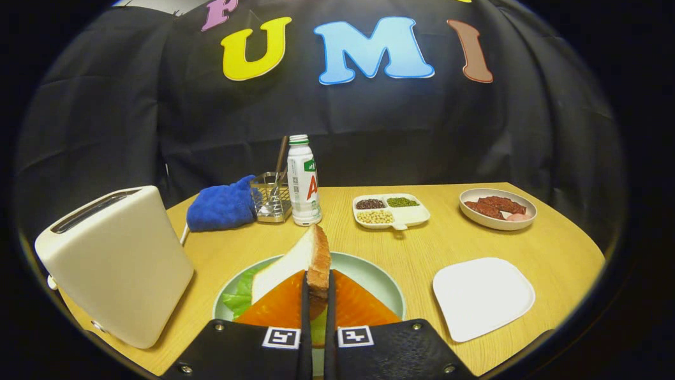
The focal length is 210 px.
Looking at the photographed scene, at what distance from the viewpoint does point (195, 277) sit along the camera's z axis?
9.18 inches

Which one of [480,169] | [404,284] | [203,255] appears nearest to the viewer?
[404,284]

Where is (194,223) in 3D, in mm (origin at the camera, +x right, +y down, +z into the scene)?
(-298, 83, 361)

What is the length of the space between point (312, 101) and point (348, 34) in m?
0.31

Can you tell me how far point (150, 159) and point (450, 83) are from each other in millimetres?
1278

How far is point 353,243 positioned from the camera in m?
0.35

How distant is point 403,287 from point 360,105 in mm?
548

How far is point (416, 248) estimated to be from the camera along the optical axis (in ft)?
1.07

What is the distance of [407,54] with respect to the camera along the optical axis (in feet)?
1.62

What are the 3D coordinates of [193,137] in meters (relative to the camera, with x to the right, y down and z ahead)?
(-0.595, -0.254, 0.697)

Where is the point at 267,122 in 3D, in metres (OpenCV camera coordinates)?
(-0.232, -0.260, 0.636)

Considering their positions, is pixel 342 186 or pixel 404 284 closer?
pixel 404 284

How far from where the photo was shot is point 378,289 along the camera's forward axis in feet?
0.71

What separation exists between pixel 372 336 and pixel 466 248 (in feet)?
1.09

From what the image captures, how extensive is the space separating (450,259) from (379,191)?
357 mm

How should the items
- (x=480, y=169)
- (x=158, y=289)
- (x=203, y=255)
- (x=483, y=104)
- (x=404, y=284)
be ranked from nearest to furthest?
(x=158, y=289), (x=404, y=284), (x=203, y=255), (x=483, y=104), (x=480, y=169)

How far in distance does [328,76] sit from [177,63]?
31.25 inches

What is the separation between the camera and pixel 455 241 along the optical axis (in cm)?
33.4

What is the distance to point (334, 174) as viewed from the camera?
65.5 centimetres

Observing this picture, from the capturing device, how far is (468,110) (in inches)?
21.14

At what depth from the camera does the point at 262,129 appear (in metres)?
0.65

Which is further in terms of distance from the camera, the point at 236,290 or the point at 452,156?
the point at 452,156
